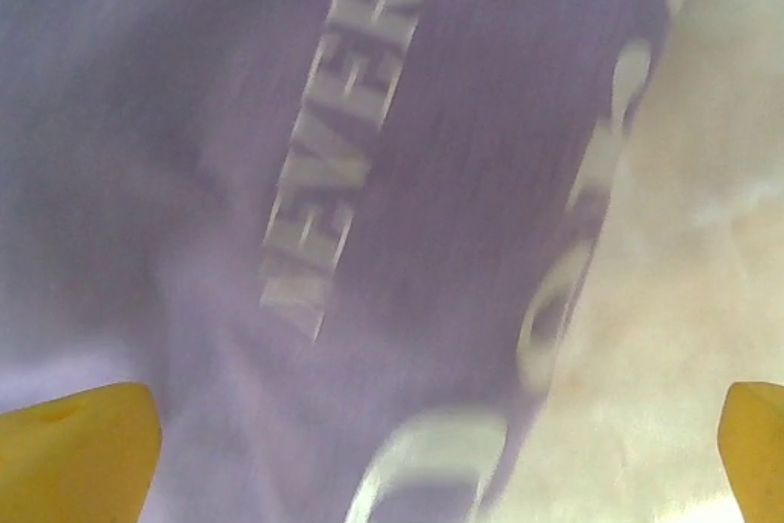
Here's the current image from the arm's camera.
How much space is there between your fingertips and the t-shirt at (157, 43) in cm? roughly 8.6 centimetres
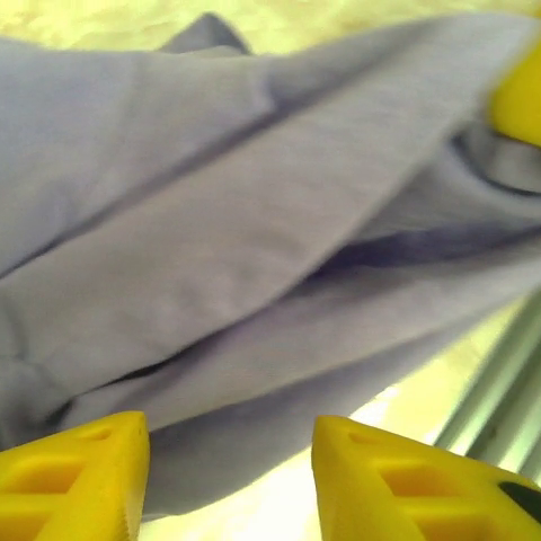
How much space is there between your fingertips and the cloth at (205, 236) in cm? roughly 4.7 centimetres
